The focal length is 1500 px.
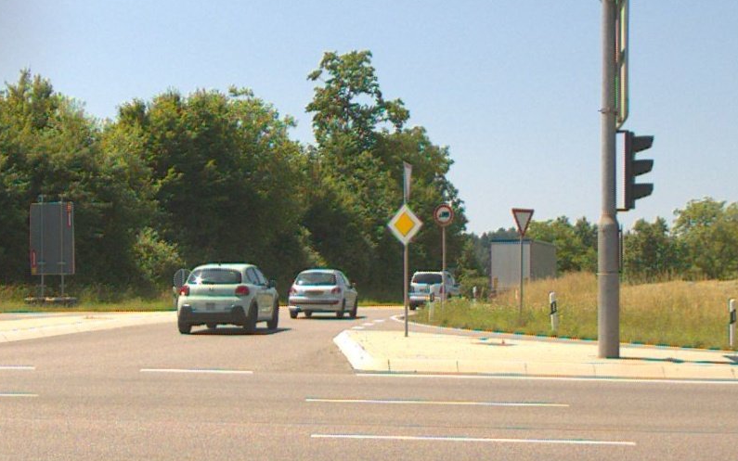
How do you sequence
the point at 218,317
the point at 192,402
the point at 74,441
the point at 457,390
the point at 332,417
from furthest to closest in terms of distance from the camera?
the point at 218,317, the point at 457,390, the point at 192,402, the point at 332,417, the point at 74,441

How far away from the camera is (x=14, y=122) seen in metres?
64.0

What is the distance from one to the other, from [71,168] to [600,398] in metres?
55.0

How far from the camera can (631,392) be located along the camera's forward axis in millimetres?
19414

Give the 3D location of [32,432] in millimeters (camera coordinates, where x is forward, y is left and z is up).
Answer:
(13903, 3176, -1823)

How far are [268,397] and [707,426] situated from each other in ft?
16.5

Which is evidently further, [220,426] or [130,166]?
[130,166]

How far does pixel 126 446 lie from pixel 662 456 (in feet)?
15.5

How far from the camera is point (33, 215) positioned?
59.5 meters

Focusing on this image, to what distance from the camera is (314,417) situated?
15.8 metres

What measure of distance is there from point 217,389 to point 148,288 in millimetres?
56916

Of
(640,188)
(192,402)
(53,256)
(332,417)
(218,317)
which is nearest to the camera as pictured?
(332,417)

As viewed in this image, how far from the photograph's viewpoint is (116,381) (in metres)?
19.5

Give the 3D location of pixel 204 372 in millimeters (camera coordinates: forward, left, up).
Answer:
(21060, 2327, -1915)

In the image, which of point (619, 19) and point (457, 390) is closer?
point (457, 390)

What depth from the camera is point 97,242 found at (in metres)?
73.4

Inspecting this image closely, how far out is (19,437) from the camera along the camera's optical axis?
13574 millimetres

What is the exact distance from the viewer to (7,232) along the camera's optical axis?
63502mm

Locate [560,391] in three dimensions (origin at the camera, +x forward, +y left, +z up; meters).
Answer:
(19.36, -2.42, -1.97)

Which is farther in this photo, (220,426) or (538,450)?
(220,426)

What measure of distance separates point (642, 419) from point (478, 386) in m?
3.66

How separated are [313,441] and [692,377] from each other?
10034 mm

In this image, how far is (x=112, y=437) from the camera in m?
13.8
